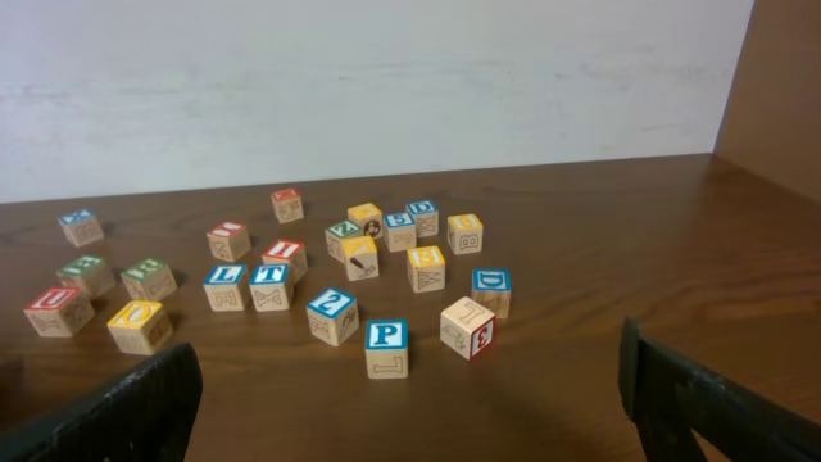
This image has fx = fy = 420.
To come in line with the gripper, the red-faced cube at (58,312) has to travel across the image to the right.
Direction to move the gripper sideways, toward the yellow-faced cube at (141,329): left.
